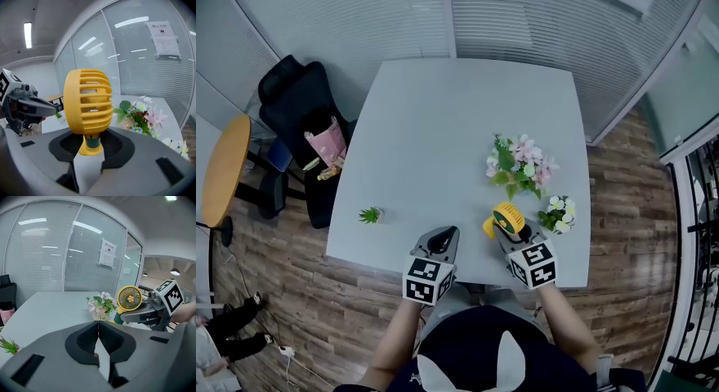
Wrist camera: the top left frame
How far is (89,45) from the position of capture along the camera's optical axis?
34.65 inches

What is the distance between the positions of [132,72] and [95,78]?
2.692ft

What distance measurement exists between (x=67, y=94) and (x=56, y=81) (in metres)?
3.608

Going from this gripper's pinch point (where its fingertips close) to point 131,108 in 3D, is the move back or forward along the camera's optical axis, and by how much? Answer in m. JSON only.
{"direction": "forward", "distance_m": 0.096}

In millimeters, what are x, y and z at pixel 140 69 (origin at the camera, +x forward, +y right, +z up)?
(598, 541, 342)

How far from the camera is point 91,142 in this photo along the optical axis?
9.1 centimetres

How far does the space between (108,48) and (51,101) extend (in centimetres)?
192.6

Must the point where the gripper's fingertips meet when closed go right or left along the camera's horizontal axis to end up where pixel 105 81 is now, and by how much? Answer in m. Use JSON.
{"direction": "right", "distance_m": 0.029}

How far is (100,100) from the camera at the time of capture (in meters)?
0.067

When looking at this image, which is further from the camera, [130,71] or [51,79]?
[51,79]

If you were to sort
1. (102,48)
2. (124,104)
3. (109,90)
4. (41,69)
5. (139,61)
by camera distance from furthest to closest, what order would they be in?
1. (41,69)
2. (102,48)
3. (139,61)
4. (124,104)
5. (109,90)

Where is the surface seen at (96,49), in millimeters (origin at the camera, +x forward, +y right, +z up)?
(845, -12, 846)

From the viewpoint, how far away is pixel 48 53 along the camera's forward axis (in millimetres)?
1965

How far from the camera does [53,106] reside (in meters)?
0.135

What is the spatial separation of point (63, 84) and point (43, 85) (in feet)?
4.369

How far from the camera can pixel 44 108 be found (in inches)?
4.07

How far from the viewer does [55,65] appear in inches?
89.77

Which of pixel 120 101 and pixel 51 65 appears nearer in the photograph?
pixel 120 101

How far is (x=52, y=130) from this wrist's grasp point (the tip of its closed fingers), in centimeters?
41.3

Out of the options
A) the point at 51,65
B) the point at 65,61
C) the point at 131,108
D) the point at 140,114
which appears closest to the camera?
the point at 140,114

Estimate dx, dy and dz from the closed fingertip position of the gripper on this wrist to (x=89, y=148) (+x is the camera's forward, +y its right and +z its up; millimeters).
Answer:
(-7, 3, -55)

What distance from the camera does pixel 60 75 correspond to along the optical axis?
2166 millimetres

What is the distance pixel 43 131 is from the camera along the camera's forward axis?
28.9 centimetres

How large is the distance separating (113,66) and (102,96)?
897 mm

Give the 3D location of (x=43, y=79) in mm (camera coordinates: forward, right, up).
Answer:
(2186, -2794, 957)

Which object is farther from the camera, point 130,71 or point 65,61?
point 65,61

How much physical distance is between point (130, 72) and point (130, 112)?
719mm
